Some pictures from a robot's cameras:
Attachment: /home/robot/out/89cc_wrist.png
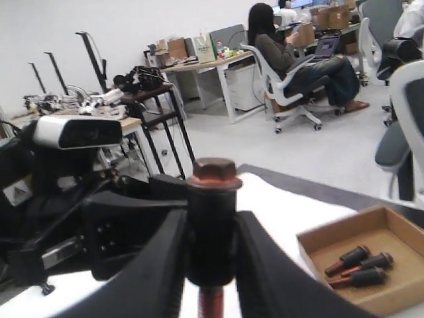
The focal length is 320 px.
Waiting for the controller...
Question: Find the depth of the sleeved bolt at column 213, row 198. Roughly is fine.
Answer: 4 inches

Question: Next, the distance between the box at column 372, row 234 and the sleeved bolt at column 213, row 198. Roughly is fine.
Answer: 20 inches

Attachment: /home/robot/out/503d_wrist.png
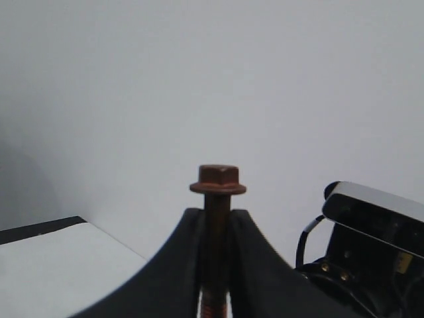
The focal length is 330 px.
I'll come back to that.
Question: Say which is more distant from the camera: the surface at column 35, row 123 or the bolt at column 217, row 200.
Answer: The surface at column 35, row 123

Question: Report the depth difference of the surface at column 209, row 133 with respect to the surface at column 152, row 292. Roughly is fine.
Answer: 23 inches

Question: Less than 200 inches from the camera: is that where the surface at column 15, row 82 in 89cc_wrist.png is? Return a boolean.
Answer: True

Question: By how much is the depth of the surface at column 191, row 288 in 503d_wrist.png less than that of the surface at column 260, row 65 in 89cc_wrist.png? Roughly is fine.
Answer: 122 inches

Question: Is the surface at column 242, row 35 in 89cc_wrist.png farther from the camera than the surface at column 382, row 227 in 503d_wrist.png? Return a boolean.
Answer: True

